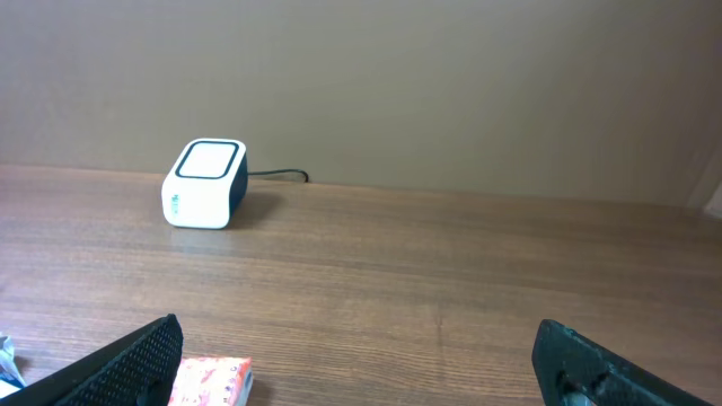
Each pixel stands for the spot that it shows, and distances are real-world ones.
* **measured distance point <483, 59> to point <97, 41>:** 58.6 centimeters
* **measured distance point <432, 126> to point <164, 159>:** 46.4 centimeters
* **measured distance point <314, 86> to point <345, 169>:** 14.5 centimeters
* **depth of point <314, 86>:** 56.7 centimeters
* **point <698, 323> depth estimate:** 36.4 centimeters
